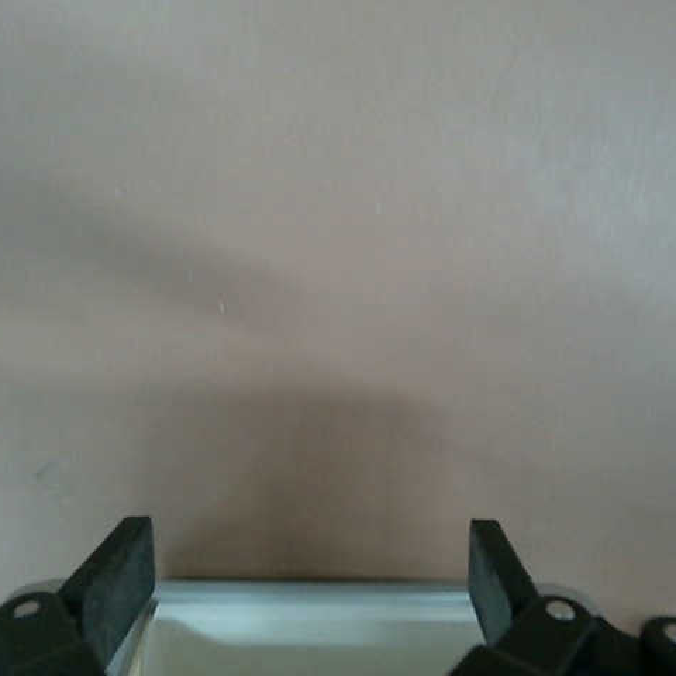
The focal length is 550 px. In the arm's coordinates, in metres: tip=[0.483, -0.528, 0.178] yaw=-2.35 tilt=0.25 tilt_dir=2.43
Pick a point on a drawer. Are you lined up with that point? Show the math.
Drawer: at (314, 599)
Going straight down, the gripper lands at: (322, 345)
Gap right in the picture ~ -0.013 m
Gap up in the picture ~ -0.192 m
Picture right, in the arm's axes = (cos(yaw), sin(yaw)) = (cos(-2.35), sin(-2.35)) = (-0.703, -0.711)
Picture up, in the arm's axes = (-sin(yaw), cos(yaw)) = (0.711, -0.703)
Move = gap right * picture right + gap up * picture up = -0.013 * (-0.703, -0.711) + (-0.192) * (0.711, -0.703) = (-0.127, 0.144) m
Goal = tip + move = (0.483, -0.528) + (-0.127, 0.144) = (0.356, -0.384) m
Distance to move = sqrt((-0.127)**2 + 0.144**2) = 0.192 m
Lined up (within 0.02 m)? 0.192 >= 0.02, so no
